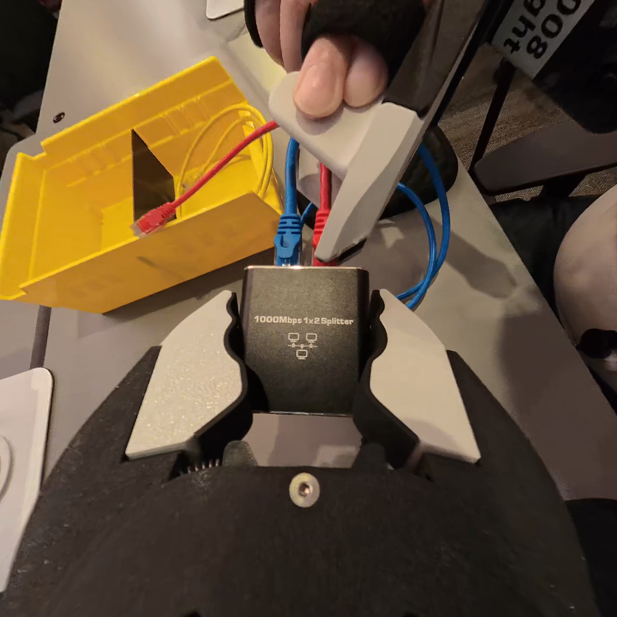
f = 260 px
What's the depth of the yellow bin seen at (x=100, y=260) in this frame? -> 24.7 cm
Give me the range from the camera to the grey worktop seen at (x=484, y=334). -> 23.8 cm
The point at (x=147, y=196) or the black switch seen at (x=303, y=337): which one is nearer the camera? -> The black switch seen at (x=303, y=337)
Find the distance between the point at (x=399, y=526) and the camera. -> 4.5 cm
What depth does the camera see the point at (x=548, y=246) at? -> 37.9 cm
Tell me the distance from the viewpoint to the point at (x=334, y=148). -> 9.6 cm
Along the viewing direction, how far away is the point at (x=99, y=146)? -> 33.9 cm
